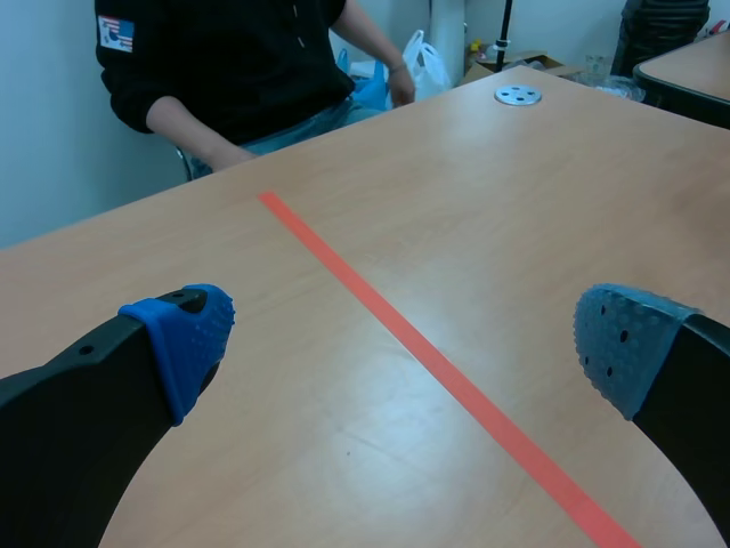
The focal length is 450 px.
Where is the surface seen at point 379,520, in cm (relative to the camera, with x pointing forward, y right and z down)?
(28.8, 0.7, 15.4)

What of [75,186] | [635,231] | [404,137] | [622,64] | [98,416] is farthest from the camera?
[622,64]

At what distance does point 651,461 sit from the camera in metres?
0.30

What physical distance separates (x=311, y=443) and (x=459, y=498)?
11.0 cm

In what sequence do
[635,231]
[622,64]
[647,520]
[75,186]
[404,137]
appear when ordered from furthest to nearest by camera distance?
[622,64], [75,186], [404,137], [635,231], [647,520]

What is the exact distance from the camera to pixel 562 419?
331 millimetres

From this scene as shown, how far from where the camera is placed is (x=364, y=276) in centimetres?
45.4

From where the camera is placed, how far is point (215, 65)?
0.83 metres

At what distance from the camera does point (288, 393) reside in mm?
360

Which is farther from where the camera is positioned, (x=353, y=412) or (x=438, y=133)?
(x=438, y=133)

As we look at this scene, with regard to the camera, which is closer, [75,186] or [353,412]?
[353,412]

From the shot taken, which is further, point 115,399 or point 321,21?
point 321,21

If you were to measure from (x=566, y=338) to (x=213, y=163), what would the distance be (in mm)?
719

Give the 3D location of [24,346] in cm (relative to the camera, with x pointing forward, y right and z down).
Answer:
(41.1, -31.9, 5.9)

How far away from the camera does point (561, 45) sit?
8.179 feet

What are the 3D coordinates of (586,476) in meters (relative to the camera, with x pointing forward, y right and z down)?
(0.300, 0.147, 0.131)

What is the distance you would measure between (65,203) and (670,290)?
1.05m

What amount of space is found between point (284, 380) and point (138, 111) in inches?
27.41

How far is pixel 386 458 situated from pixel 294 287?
197mm

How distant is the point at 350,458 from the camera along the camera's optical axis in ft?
1.05

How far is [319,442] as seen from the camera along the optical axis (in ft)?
1.08

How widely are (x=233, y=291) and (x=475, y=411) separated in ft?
0.85

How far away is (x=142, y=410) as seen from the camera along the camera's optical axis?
0.09 meters
